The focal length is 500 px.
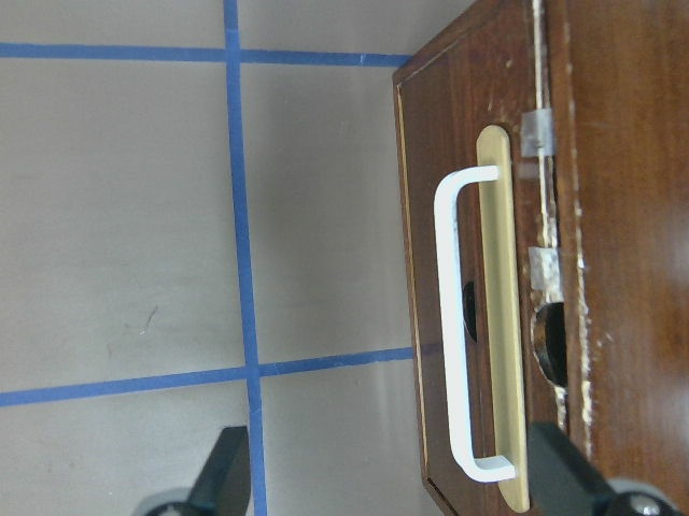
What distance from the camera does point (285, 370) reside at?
0.385 m

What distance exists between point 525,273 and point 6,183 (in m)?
0.326

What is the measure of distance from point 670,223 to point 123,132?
1.071ft

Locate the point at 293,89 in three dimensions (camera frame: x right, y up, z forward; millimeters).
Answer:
(-40, 127, 371)

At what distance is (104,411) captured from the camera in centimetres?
35.3

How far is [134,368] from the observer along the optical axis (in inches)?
14.01

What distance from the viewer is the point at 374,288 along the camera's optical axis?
40.0 centimetres

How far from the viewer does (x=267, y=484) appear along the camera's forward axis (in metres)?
0.388

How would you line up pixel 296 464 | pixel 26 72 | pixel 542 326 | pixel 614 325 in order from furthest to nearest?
1. pixel 296 464
2. pixel 26 72
3. pixel 542 326
4. pixel 614 325

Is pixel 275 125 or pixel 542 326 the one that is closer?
pixel 542 326

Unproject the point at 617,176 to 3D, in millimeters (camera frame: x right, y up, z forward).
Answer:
(106, 33, 196)

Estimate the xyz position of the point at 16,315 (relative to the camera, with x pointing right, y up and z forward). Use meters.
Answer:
(-0.222, -0.037, 0.334)

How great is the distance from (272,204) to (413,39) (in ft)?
0.564

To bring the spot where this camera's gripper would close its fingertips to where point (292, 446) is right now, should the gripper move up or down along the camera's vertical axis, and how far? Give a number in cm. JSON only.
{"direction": "down", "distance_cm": 8.9}

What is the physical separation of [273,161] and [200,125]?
0.057 meters

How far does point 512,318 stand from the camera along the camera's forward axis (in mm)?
238

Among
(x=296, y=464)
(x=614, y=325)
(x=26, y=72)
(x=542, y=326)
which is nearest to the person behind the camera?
(x=614, y=325)

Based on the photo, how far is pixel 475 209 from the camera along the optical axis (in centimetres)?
26.8

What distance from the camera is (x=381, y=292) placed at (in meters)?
0.402

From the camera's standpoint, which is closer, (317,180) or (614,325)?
(614,325)

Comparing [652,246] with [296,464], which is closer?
[652,246]

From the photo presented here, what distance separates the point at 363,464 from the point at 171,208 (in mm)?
252

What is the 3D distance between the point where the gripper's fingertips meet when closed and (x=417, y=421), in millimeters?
268

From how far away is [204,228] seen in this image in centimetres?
36.1

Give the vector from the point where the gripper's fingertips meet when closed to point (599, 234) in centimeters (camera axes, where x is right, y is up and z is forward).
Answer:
(8.6, 6.7, 3.5)

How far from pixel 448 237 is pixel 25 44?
0.299m

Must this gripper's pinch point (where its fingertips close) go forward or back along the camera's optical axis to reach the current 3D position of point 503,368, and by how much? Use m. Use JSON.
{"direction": "forward", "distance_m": 0.091}
